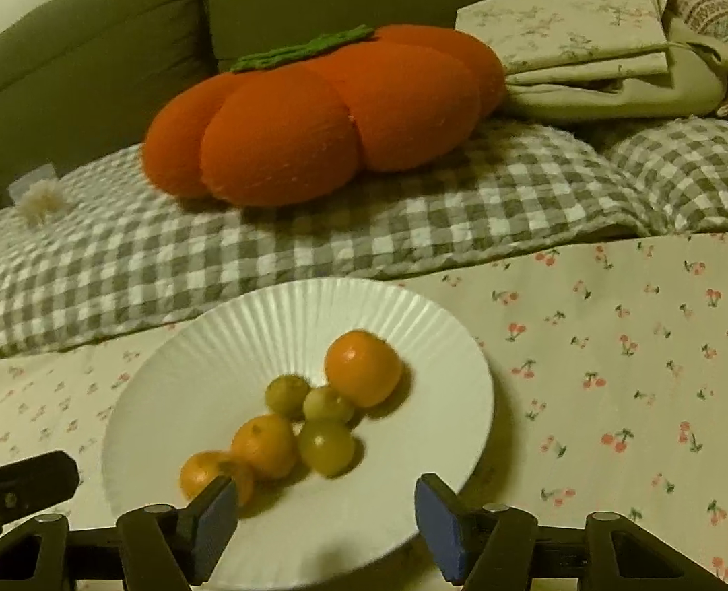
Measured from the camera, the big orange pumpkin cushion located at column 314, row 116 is 35.9 cm away.
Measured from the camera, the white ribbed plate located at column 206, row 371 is 30.2 cm away.
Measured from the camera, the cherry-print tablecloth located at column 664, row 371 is 25.9 cm away.
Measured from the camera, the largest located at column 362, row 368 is 25.2 cm away.
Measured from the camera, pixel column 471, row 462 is 20.0 cm away.
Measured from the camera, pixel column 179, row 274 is 40.2 cm away.
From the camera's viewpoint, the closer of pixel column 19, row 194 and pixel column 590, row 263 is pixel column 590, row 263.
